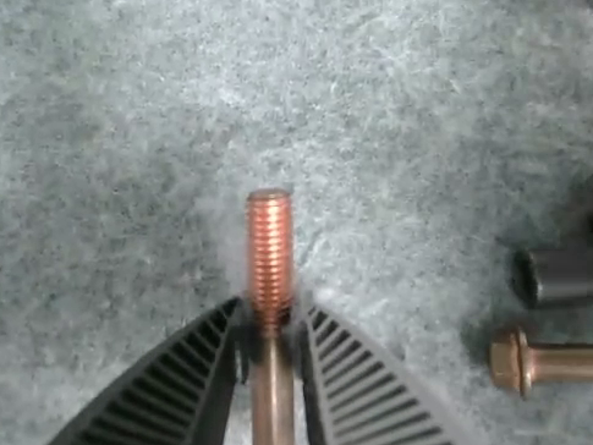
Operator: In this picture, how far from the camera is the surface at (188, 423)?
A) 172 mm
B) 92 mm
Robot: B
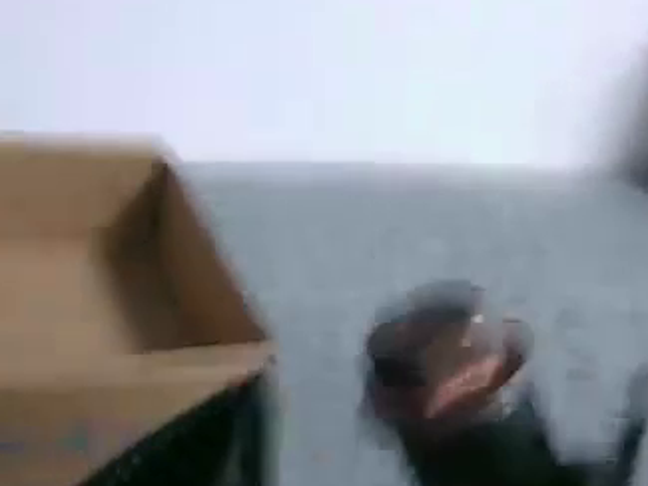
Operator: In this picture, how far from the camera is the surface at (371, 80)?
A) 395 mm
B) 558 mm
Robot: B
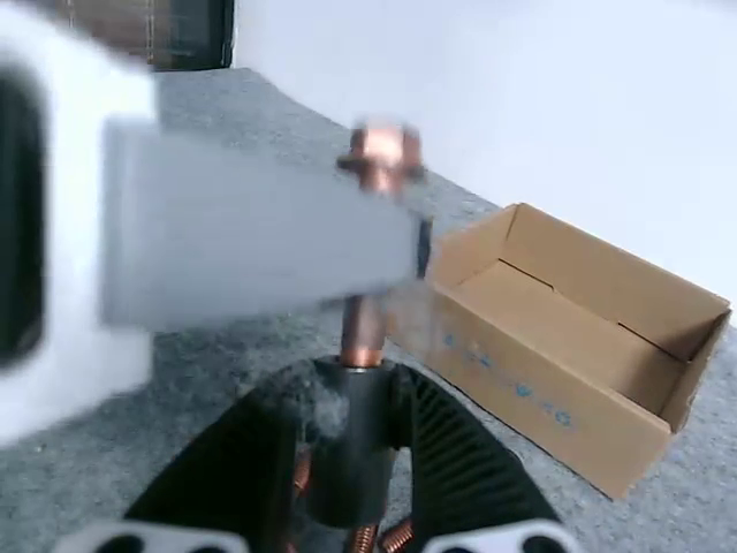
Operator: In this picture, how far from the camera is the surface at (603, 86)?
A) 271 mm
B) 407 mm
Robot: B
